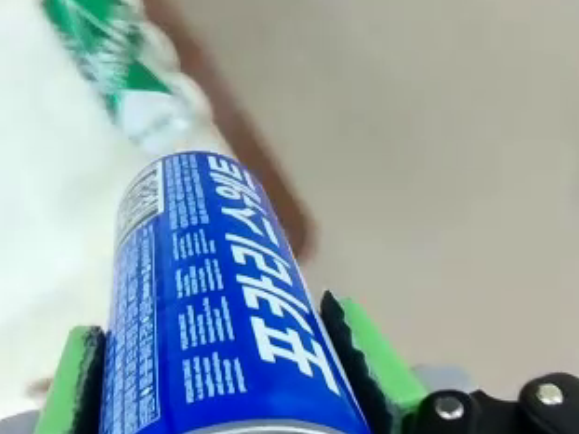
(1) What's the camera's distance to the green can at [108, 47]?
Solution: 41.3 cm
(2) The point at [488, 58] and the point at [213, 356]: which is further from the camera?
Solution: the point at [488, 58]
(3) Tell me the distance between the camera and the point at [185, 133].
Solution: 42.9 cm
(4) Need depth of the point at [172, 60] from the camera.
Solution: 28.0 cm
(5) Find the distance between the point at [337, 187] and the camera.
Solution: 50.2 cm
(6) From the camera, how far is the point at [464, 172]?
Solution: 51.4 cm
